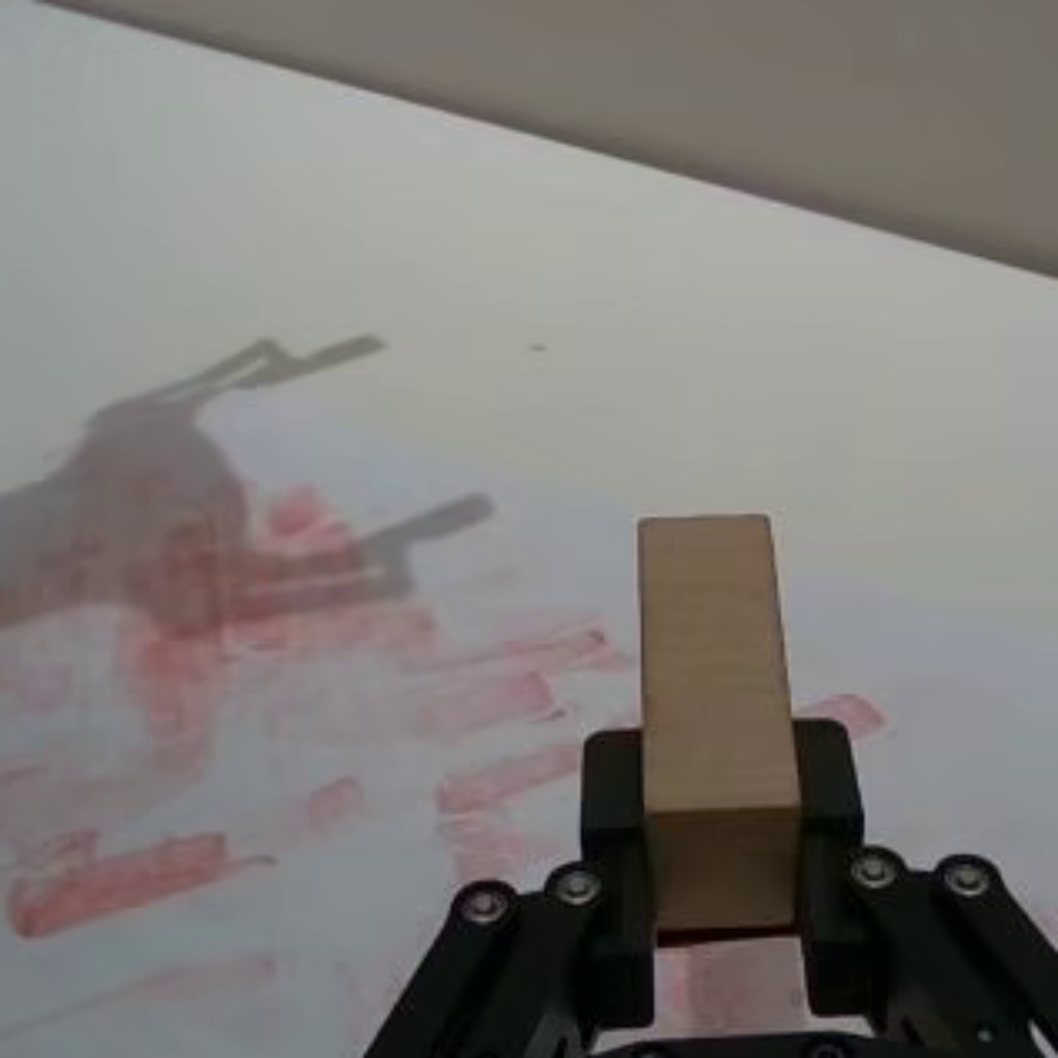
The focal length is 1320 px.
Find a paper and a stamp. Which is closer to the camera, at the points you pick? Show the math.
Paper: at (118, 792), depth ≈ 29.2 cm
Stamp: at (719, 699), depth ≈ 16.3 cm
Depths: 16.3 < 29.2
Closer to the camera: stamp
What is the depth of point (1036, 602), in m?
0.321
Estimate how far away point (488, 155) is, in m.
0.488
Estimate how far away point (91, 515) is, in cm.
35.9
